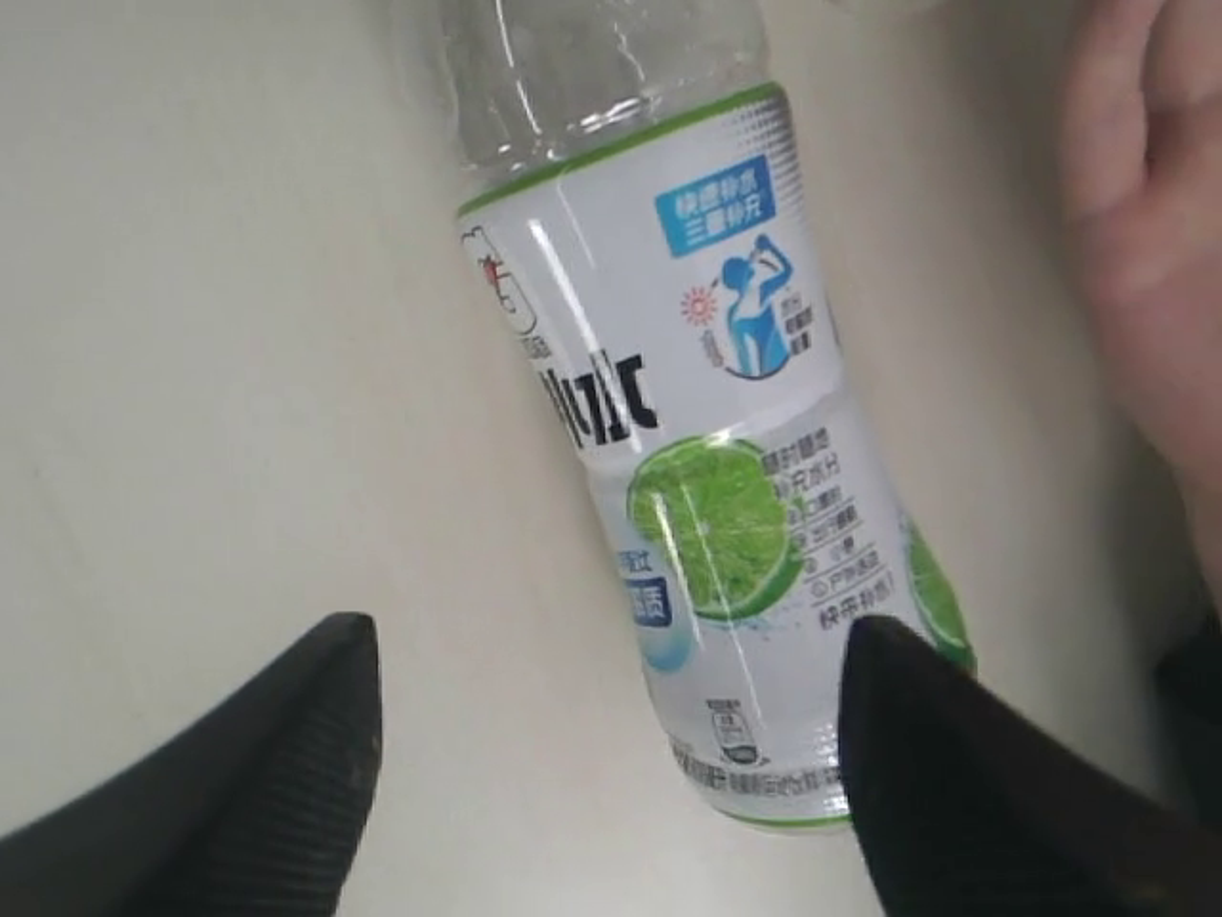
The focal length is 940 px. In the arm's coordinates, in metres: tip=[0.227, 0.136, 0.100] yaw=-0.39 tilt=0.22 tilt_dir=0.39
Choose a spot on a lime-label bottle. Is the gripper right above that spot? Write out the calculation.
Lime-label bottle: pixel (707, 478)
Spot straight below the gripper: (534, 462)
Gap right in the image ≈ 0.026 m
Gap up in the image ≈ 0.012 m
Image right, in the arm's axes = (cos(yaw), sin(yaw)) = (cos(-0.39), sin(-0.39)) = (0.925, -0.380)
Image up, in the arm's axes = (-sin(yaw), cos(yaw)) = (0.380, 0.925)
Move = gap right · image right + gap up · image up = 0.026 · (0.925, -0.380) + 0.012 · (0.380, 0.925) = (0.029, 0.001) m
Goal = tip + move = (0.227, 0.136) + (0.029, 0.001) = (0.256, 0.137) m
Distance to move = √(0.029² + 0.001²) = 0.029 m
Lined up (within 0.02 m)? 0.029 ≥ 0.02, so no
